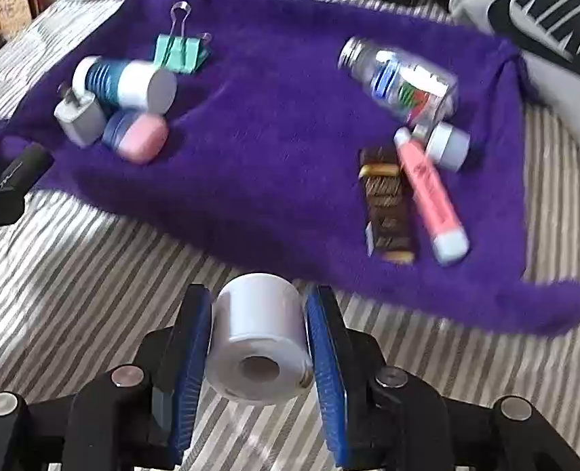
**If you measured straight from the purple towel @ <285, 145> to the white tape roll @ <260, 338> with a ruler, what would you get? (Unit: mm)**
170

**Which is closer: the white tape roll @ <260, 338>, the purple towel @ <285, 145>?**
white tape roll

**If I'm looking through this camera, how far away is the striped bedding @ <557, 409>? (Unit: mm)**
166

**Which object, pixel <201, 94> or pixel <89, 401>, has more distance to the camera?**
pixel <201, 94>

**I want to know how far pixel <9, 280> is from the camera. (Unit: mm)**
219

**Let me know the depth of pixel <120, 377>. (Unit: mm)**
79

